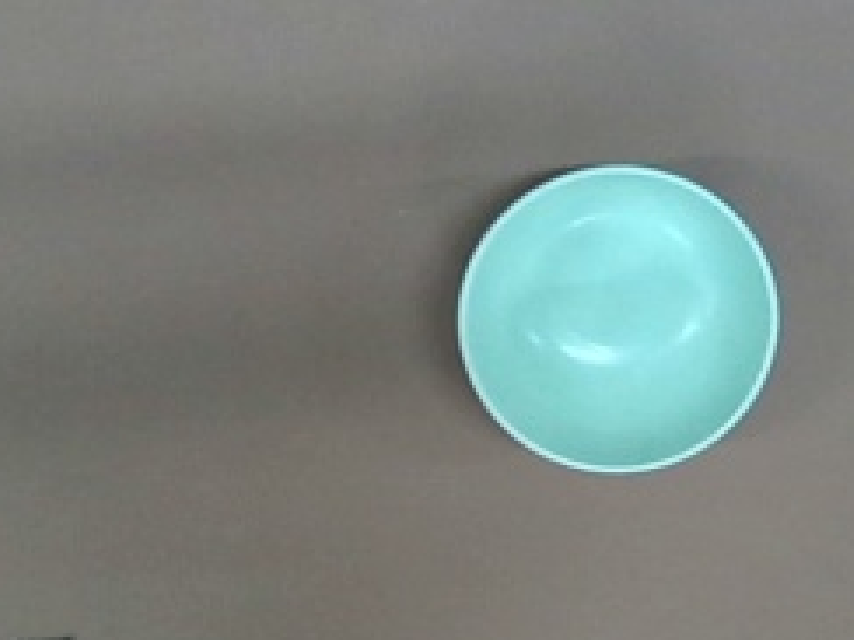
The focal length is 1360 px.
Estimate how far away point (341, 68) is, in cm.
60.1
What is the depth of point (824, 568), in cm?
64.6
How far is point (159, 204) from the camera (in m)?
0.61
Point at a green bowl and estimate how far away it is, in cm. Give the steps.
Location: (617, 302)
Edge pixels: (460, 318), (778, 318)
Size in pixels = 778 − 460 = 318 px
True size ≈ 13.8 cm
Distance from the camera = focal length × true size ÷ size in pixels = 1360 × 13.8 ÷ 318 = 59.0 cm
